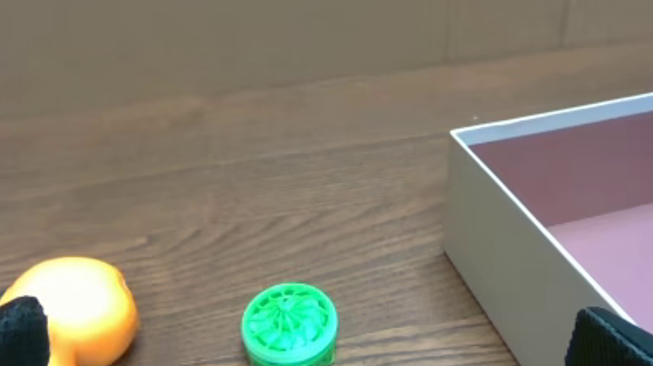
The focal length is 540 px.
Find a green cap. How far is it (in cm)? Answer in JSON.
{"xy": [289, 325], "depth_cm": 28.0}
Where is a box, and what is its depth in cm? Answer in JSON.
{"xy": [642, 206], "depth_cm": 37.3}
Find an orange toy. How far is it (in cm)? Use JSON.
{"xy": [76, 284], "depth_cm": 27.2}
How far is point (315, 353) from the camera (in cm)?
26.7
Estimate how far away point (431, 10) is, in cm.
59.2
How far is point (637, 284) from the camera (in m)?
0.315
